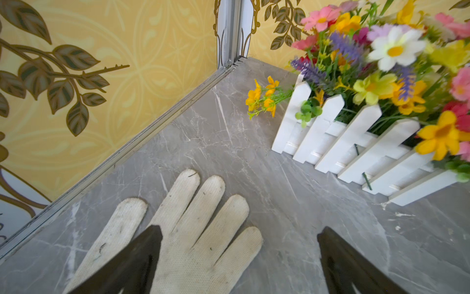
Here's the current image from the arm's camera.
Distance from the claw tips to the white glove at <193, 270> is estimated at 10.4 cm.
